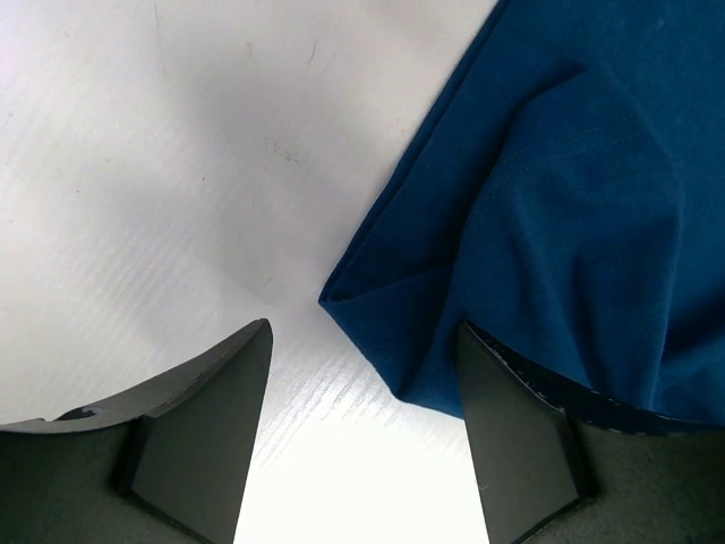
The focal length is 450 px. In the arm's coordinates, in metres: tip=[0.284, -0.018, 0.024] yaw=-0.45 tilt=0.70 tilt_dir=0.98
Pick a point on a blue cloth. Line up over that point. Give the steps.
Blue cloth: pixel (549, 210)
Where the gripper would land: (358, 323)
Error right in the image ≈ 0.065 m
Error up in the image ≈ 0.039 m
Image right, in the arm's axes = (cos(yaw), sin(yaw)) = (cos(-0.45), sin(-0.45)) = (0.900, -0.435)
Image up, in the arm's axes = (-sin(yaw), cos(yaw)) = (0.435, 0.900)
Move = error right × image right + error up × image up = 0.065 × (0.900, -0.435) + 0.039 × (0.435, 0.900) = (0.075, 0.007) m
Target = tip + move = (0.284, -0.018) + (0.075, 0.007) = (0.359, -0.011) m
Length of the move = √(0.075² + 0.007²) = 0.075 m
Lined up already (within 0.02 m)? 0.075 ≥ 0.02, so no
